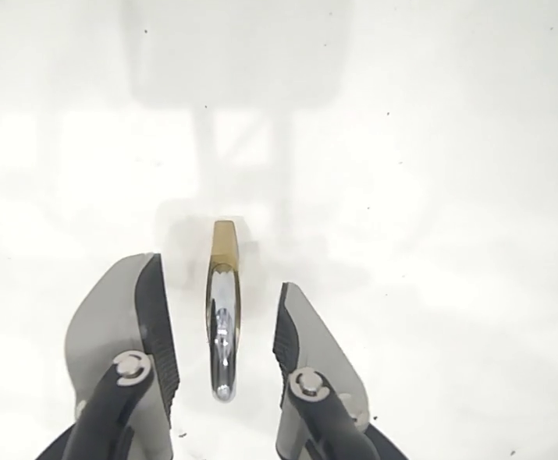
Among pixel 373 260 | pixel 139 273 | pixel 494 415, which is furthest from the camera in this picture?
pixel 494 415

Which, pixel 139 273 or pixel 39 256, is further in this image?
pixel 39 256

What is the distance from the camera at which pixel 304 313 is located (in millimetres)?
109

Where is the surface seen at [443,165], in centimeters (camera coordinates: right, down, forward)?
(5.9, -2.2, 14.7)

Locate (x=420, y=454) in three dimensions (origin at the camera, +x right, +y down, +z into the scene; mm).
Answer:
(82, 127, 203)

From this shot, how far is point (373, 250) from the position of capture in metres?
0.155

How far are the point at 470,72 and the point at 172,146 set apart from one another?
10.1cm

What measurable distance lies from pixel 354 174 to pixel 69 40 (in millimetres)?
104

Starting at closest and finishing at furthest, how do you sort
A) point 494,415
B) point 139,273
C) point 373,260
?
point 139,273
point 373,260
point 494,415

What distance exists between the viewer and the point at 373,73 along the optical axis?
134 mm

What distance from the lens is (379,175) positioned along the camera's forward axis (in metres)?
0.145

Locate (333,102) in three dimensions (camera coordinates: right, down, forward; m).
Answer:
(0.018, -0.041, 0.135)

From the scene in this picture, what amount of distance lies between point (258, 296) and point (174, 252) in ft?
0.130

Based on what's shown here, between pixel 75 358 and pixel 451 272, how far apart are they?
146 mm

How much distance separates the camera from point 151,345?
87mm

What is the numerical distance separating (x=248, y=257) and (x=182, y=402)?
86mm

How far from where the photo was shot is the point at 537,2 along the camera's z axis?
13.3 cm

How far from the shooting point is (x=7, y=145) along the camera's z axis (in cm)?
12.4

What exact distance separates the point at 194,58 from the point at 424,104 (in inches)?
3.04

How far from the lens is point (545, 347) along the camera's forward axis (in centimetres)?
18.4

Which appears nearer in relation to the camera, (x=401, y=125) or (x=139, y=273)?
(x=139, y=273)

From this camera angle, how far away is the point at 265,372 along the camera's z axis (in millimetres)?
171

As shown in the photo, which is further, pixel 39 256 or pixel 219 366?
pixel 39 256
